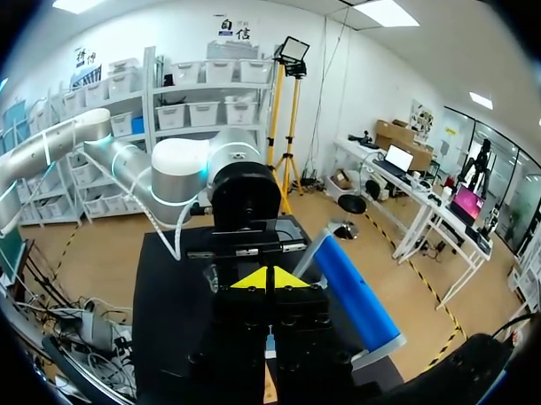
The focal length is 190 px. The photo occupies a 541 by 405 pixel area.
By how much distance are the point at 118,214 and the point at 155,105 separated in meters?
1.325

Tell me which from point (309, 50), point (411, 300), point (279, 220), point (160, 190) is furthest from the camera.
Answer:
point (309, 50)

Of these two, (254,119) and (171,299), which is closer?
(171,299)

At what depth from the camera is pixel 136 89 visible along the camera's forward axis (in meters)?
1.286

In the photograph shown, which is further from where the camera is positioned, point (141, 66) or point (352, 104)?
point (352, 104)

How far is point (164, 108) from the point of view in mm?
1336

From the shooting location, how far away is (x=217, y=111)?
5.065 ft

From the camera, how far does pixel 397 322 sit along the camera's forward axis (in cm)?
102.5

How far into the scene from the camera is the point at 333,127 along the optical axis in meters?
2.538

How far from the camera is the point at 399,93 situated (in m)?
2.472

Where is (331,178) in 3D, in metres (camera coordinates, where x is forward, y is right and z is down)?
(2.589, 0.875, -0.345)

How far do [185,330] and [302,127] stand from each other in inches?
99.43

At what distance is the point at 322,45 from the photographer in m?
1.785

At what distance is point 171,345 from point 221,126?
170.6cm

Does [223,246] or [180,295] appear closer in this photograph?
[223,246]

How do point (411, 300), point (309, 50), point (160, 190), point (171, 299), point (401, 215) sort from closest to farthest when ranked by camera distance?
point (160, 190), point (171, 299), point (411, 300), point (309, 50), point (401, 215)

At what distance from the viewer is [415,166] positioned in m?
2.440

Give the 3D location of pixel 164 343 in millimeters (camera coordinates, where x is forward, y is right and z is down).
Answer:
(340, -291, 387)

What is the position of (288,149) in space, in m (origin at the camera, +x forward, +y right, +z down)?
(2.040, 0.203, -0.598)

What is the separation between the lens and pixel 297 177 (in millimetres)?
2387

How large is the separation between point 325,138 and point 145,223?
104.46 inches

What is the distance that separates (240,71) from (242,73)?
3.2cm

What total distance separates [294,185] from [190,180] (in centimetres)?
244.7
